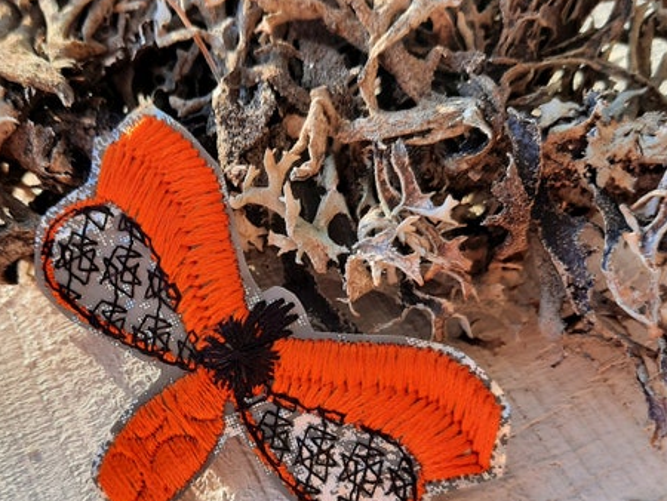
distance camera to the fuzzy black thread tuft at (248, 347)	21.2 centimetres
the embroidered patch at (251, 353) camera distance	21.2 centimetres
the fuzzy black thread tuft at (248, 347)–the embroidered patch at (251, 353) distance	0.1 centimetres
the point at (420, 134) range from camera	20.6 centimetres
measured depth of the point at (423, 430)	20.9 centimetres
depth at the point at (338, 214)	21.2 centimetres
the point at (211, 197) distance to camera	21.1 centimetres
